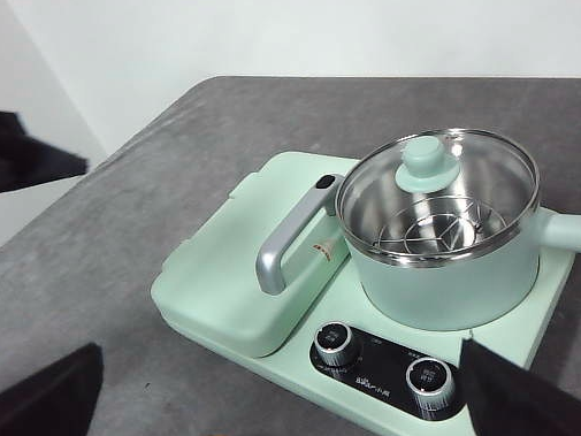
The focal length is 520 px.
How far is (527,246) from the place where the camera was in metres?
0.391

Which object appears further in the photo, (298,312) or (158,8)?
(158,8)

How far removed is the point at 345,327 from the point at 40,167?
266 mm

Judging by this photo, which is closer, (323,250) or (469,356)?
(469,356)

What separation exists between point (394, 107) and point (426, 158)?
441mm

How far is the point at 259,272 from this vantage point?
462mm

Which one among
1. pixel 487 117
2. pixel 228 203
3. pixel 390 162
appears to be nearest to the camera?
pixel 390 162

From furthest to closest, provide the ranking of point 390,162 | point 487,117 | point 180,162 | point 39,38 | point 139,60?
point 39,38 > point 139,60 > point 180,162 > point 487,117 > point 390,162

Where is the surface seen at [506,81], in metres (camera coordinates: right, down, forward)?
(0.313, -0.198, 0.768)

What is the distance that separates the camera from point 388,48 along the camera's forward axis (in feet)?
2.828

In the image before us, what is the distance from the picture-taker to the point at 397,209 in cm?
47.4

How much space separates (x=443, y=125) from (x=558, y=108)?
14.2 centimetres

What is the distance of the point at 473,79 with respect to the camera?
2.626 feet

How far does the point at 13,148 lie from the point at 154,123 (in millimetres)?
733

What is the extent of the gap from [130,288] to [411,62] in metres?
0.561

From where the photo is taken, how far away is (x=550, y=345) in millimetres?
446

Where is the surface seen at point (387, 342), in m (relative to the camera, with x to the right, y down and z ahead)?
(0.080, 0.104, 0.431)

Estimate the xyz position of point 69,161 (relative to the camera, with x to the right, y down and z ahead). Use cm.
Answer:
(-16.3, -4.2, 38.3)

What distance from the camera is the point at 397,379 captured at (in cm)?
40.3

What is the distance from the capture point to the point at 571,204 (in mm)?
555

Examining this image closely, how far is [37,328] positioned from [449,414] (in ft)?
1.811

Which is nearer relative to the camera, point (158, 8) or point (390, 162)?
point (390, 162)

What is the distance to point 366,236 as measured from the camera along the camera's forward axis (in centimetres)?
45.8
